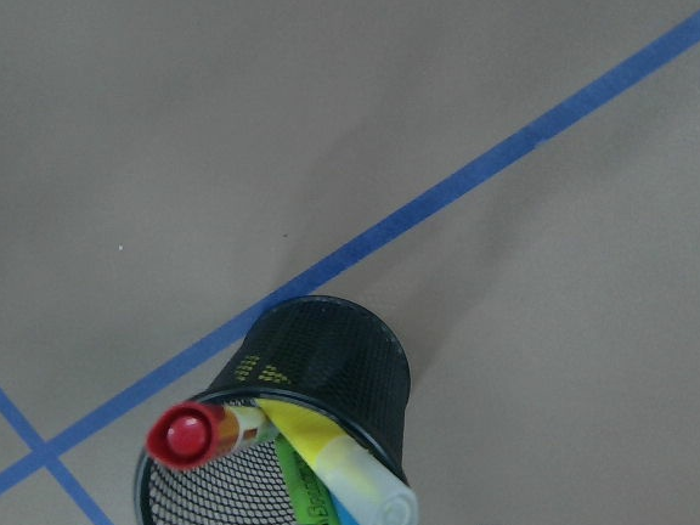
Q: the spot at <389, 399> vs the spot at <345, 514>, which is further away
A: It's the spot at <389, 399>.
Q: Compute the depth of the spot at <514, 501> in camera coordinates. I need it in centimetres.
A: About 27 cm.
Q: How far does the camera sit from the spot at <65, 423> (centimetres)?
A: 29 cm from the camera.
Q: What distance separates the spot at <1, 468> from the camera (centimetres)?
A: The depth is 30 cm.
